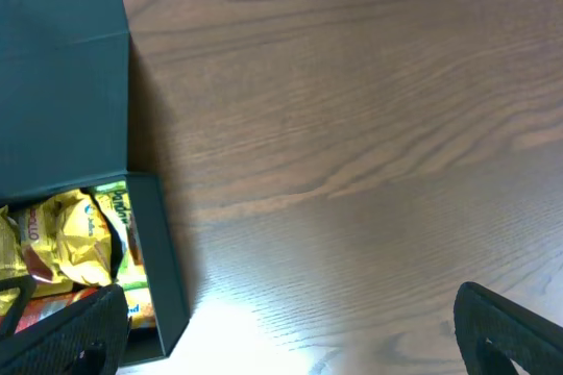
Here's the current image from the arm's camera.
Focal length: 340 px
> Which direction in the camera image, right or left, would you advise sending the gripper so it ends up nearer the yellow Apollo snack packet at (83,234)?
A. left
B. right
A
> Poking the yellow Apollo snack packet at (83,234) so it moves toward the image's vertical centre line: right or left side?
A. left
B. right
A
